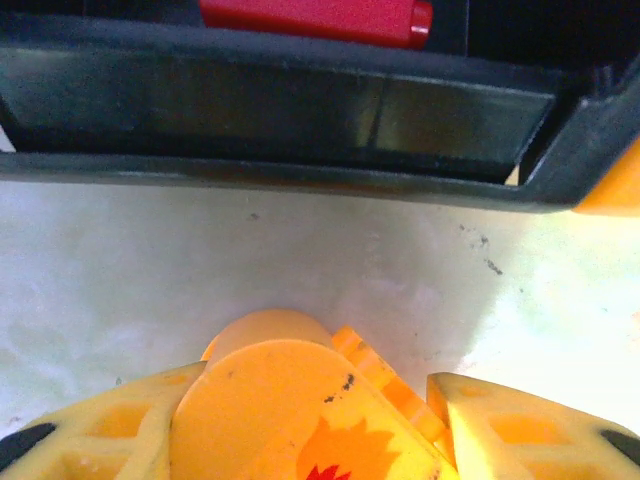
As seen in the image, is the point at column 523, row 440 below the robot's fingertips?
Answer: Yes.
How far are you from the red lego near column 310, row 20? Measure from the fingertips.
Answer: Roughly 7.3 cm.
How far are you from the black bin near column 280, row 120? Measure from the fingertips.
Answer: Roughly 5.9 cm.
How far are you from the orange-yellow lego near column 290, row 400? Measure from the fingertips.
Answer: Roughly 2.9 cm.
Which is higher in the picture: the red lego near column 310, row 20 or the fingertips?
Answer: The red lego near column 310, row 20.
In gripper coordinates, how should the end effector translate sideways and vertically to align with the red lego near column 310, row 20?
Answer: 0.3 cm left, 7.3 cm up.
